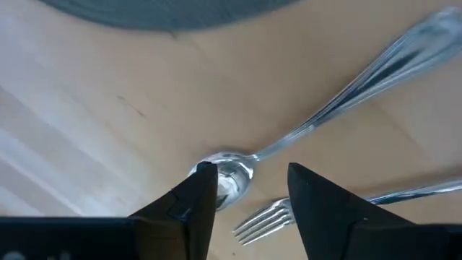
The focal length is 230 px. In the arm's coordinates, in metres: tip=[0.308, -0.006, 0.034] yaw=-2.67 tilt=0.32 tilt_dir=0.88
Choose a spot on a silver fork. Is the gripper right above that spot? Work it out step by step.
Silver fork: pixel (267, 216)
Going straight down, the gripper lands at: (270, 129)
Offset right in the picture ≈ 0.003 m
Offset up in the picture ≈ -0.078 m
Picture right, in the arm's axes = (cos(yaw), sin(yaw)) = (cos(-2.67), sin(-2.67)) = (-0.891, -0.454)
Picture up, in the arm's axes = (-sin(yaw), cos(yaw)) = (0.454, -0.891)
Move = offset right × picture right + offset up × picture up = 0.003 × (-0.891, -0.454) + (-0.078) × (0.454, -0.891) = (-0.038, 0.068) m
Goal = tip + move = (0.308, -0.006) + (-0.038, 0.068) = (0.270, 0.062) m
Distance to move = √((-0.038)² + 0.068²) = 0.078 m
Lined up (within 0.02 m)? 0.078 ≥ 0.02, so no
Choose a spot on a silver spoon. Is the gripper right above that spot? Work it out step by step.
Silver spoon: pixel (230, 174)
Going straight down, the gripper lands at: (270, 129)
Offset right in the picture ≈ -0.026 m
Offset up in the picture ≈ -0.037 m
Picture right, in the arm's axes = (cos(yaw), sin(yaw)) = (cos(-2.67), sin(-2.67)) = (-0.891, -0.454)
Picture up, in the arm's axes = (-sin(yaw), cos(yaw)) = (0.454, -0.891)
Move = offset right × picture right + offset up × picture up = -0.026 × (-0.891, -0.454) + (-0.037) × (0.454, -0.891) = (0.006, 0.045) m
Goal = tip + move = (0.308, -0.006) + (0.006, 0.045) = (0.314, 0.039) m
Distance to move = √(0.006² + 0.045²) = 0.045 m
Lined up (within 0.02 m)? 0.045 ≥ 0.02, so no
